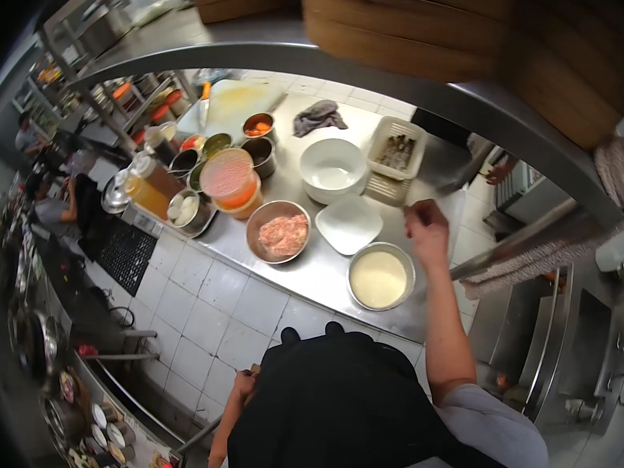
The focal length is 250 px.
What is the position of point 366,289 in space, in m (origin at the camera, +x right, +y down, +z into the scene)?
(0.127, 0.131, 0.559)

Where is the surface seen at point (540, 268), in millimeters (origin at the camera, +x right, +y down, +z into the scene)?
(335, 47, 242)

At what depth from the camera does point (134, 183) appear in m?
0.559

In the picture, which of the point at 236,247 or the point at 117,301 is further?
the point at 117,301

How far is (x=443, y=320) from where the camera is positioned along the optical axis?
0.361 m

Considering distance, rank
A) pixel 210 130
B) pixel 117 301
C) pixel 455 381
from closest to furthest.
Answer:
pixel 455 381 < pixel 210 130 < pixel 117 301

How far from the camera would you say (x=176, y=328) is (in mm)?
1322

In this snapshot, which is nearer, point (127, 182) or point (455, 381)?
point (455, 381)

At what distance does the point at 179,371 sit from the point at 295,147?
1438mm

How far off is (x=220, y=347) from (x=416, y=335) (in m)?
1.178

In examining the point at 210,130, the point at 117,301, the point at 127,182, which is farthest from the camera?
the point at 117,301

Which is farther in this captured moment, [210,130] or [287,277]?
[210,130]

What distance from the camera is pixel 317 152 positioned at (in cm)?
69.4

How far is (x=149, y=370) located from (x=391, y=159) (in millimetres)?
1787

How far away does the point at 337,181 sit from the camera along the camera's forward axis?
0.712 meters

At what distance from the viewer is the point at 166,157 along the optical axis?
2.326 ft

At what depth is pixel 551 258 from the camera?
21.6 cm

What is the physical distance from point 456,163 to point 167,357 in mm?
1835

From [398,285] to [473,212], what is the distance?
4.147 ft

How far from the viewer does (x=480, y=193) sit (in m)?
1.350

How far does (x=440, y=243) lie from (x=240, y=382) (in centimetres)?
60.3

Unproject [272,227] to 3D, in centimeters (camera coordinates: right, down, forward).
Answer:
(-10.6, -1.7, 64.9)

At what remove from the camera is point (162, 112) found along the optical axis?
1.158 m
